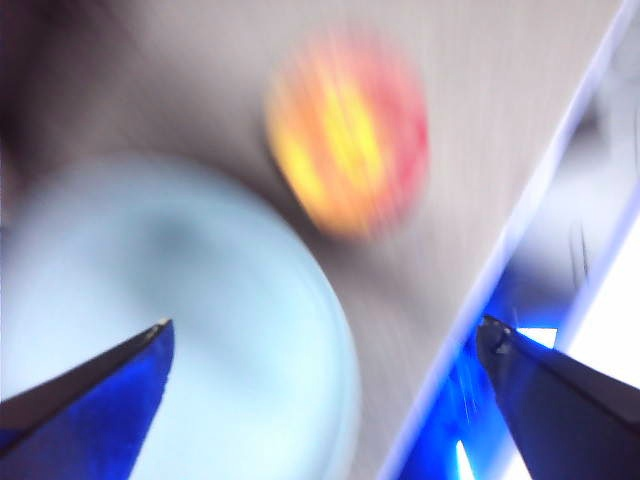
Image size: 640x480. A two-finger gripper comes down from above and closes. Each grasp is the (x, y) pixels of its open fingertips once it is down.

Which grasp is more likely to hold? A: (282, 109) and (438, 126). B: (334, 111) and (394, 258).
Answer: A

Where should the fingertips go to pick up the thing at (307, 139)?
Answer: [[277, 168], [439, 144]]

